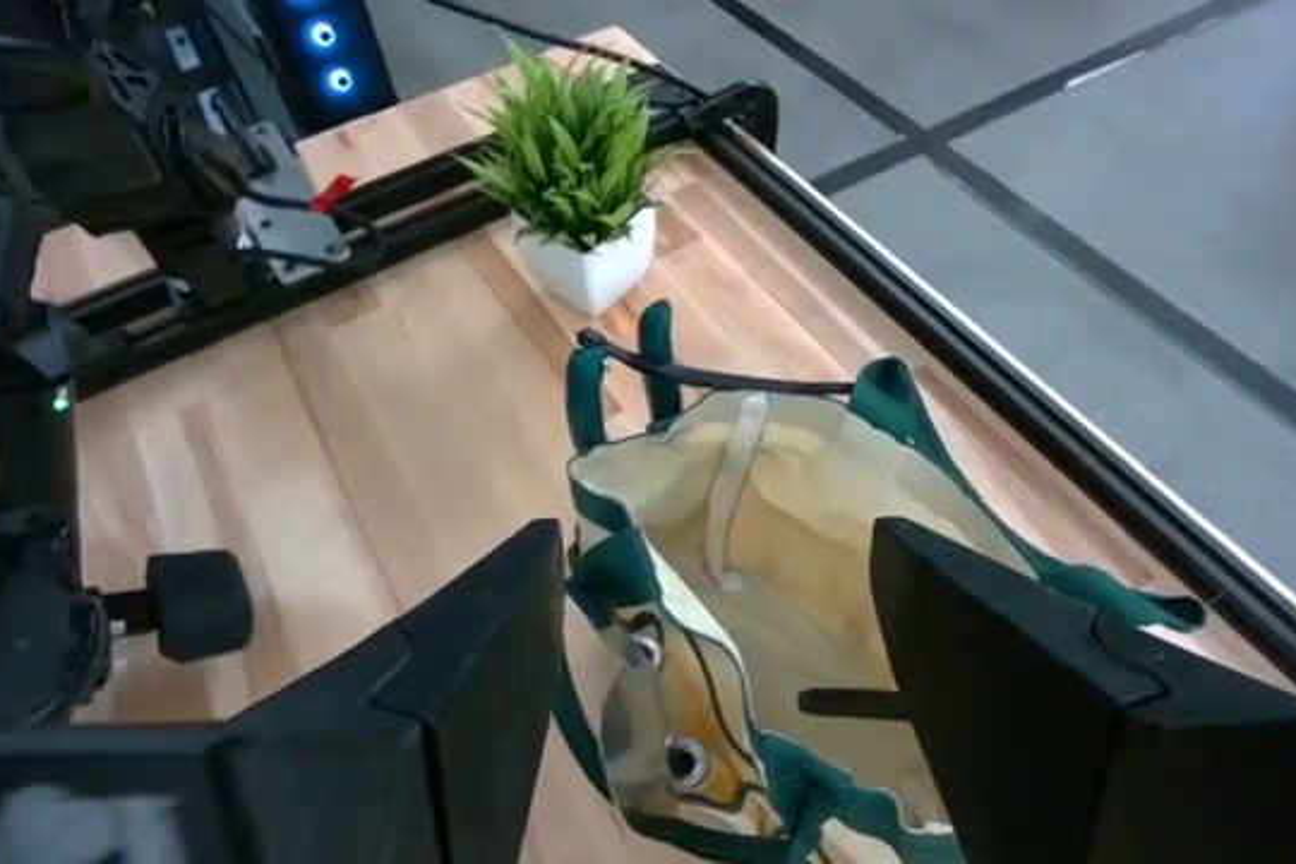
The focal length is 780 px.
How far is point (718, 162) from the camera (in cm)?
60.5
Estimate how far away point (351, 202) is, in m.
0.562
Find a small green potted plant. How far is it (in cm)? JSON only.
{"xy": [560, 166], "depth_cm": 42.0}
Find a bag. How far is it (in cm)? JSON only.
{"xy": [730, 502], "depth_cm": 35.1}
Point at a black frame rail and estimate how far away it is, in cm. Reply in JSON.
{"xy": [145, 320], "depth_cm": 51.0}
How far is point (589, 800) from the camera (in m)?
0.350
